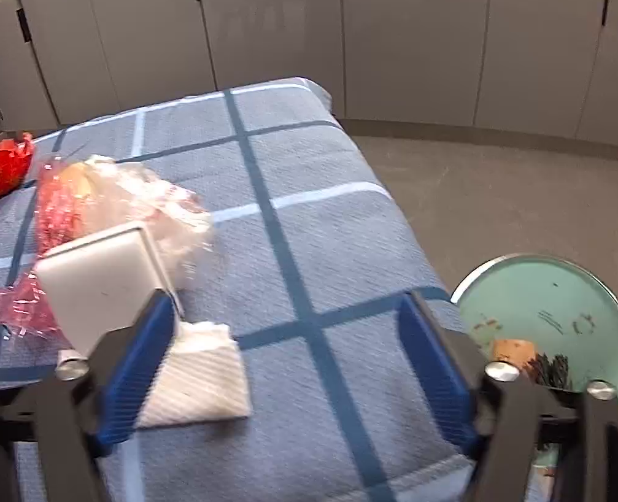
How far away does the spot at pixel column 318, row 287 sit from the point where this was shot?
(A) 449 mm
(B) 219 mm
(B) 219 mm
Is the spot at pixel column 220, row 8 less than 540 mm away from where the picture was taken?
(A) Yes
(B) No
(B) No
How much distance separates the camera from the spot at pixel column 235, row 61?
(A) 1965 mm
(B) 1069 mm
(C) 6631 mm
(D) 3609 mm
(B) 1069 mm
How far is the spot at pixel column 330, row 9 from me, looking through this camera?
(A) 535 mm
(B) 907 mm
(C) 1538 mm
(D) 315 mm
(B) 907 mm
